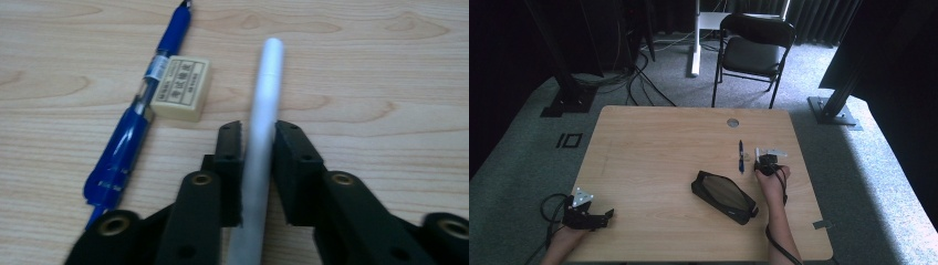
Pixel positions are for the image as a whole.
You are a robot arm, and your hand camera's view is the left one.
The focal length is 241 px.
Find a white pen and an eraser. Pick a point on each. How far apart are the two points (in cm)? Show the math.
White pen: pixel (265, 100), depth ≈ 10.2 cm
Eraser: pixel (183, 87), depth ≈ 11.7 cm
Gap across the image ≈ 3.9 cm
Depth gap = 11.7 − 10.2 = 1.5 cm
Straight-line distance = √(gap across the image² + depth gap²) = √(3.9² + 1.5²) = 4.2 cm
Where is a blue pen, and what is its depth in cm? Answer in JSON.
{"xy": [136, 116], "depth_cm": 11.4}
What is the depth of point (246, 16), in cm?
16.1
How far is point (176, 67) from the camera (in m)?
0.12
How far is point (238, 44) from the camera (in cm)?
14.9
